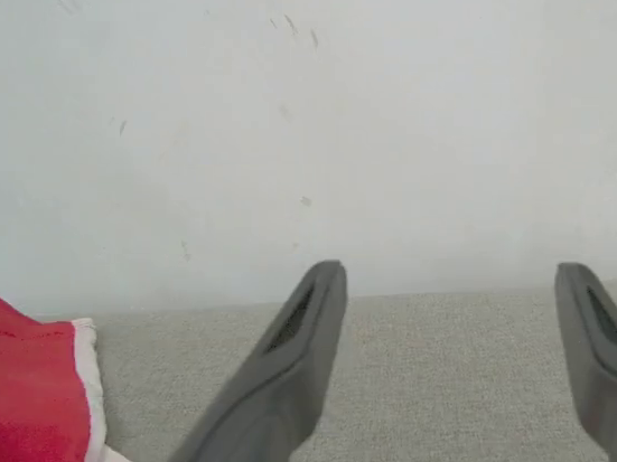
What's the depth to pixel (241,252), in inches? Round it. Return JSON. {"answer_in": 24}
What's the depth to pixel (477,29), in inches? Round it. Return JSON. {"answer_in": 18}
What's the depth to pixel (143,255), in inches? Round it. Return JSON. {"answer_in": 24}
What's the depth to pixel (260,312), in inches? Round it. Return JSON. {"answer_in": 18}
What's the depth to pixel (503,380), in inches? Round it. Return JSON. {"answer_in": 13}
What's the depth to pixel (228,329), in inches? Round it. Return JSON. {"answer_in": 17}
